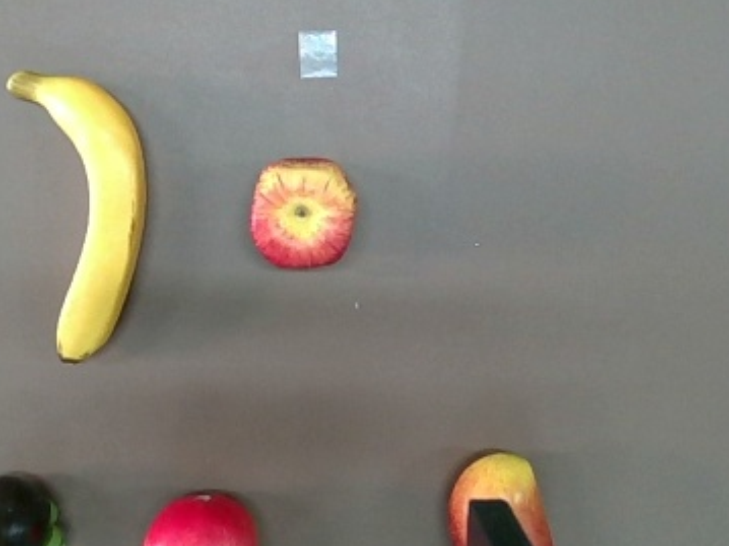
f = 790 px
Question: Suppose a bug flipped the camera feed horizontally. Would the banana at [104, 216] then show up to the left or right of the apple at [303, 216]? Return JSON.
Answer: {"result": "right"}

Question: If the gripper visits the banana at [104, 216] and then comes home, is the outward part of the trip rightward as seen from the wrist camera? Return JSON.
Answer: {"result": "no"}

